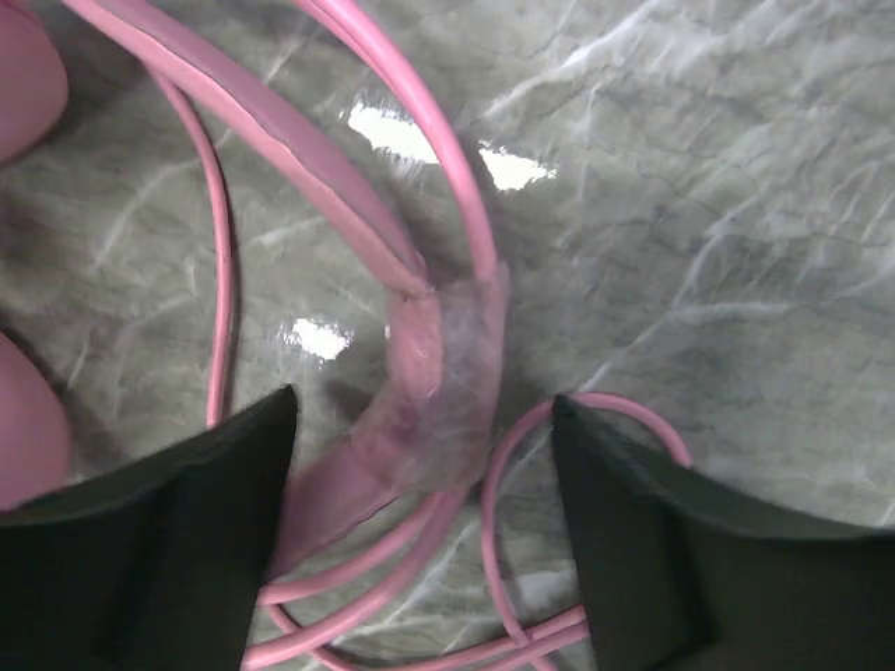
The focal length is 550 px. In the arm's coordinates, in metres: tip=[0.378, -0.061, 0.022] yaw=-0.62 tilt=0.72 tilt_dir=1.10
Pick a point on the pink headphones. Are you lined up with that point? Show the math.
Pink headphones: at (421, 436)
Where the gripper would land if it went straight down: (423, 404)
Offset right in the image ≈ 0.005 m
Offset up in the image ≈ 0.003 m
Image right, in the arm's axes = (cos(yaw), sin(yaw)) = (cos(-0.62), sin(-0.62)) = (0.814, -0.581)
Image up, in the arm's axes = (-sin(yaw), cos(yaw)) = (0.581, 0.814)
Move = offset right * image right + offset up * image up = 0.005 * (0.814, -0.581) + 0.003 * (0.581, 0.814) = (0.006, 0.000) m
New position = tip + move = (0.378, -0.061) + (0.006, 0.000) = (0.384, -0.061) m
Length of the move = sqrt(0.006^2 + 0.000^2) = 0.006 m
Lined up (within 0.02 m)? 0.006 < 0.02, so yes
